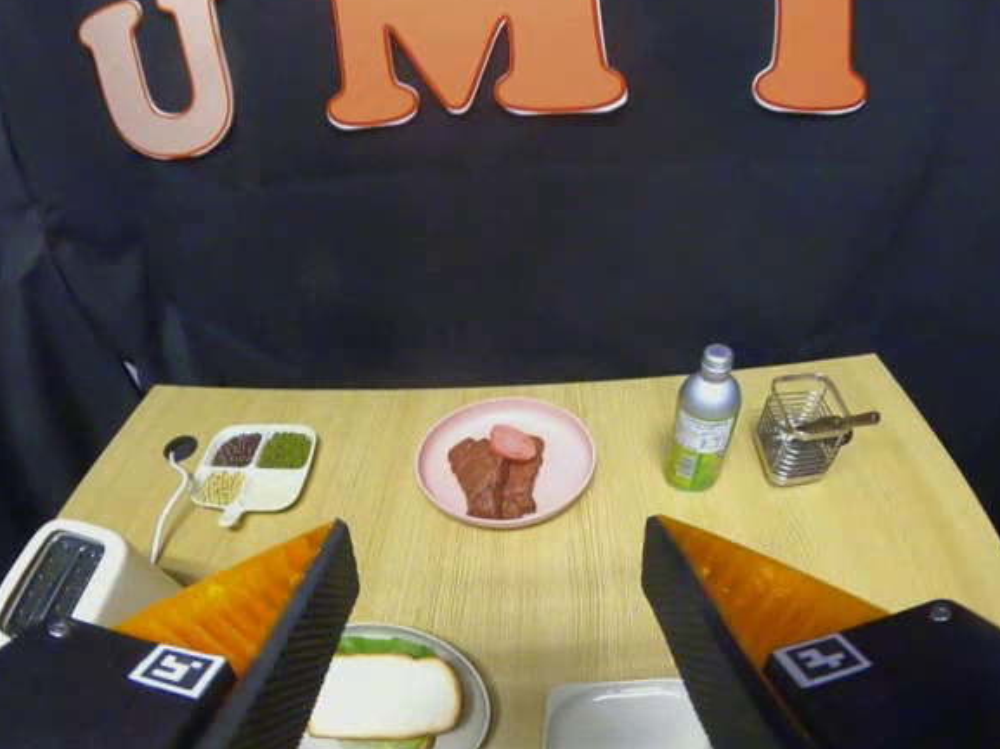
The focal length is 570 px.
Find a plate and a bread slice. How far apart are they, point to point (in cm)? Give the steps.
Plate: at (571, 455), depth ~ 64.5 cm
Bread slice: at (392, 697), depth ~ 34.9 cm
Difference in the image plane ~ 23.6 cm
Depth difference = 64.5 - 34.9 = 29.6 cm
Straight-line distance = sqrt(difference in the image plane**2 + depth difference**2) = sqrt(23.6**2 + 29.6**2) = 37.9 cm
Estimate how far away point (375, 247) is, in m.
0.795
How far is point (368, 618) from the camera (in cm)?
45.6
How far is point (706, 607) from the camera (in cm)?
9.1
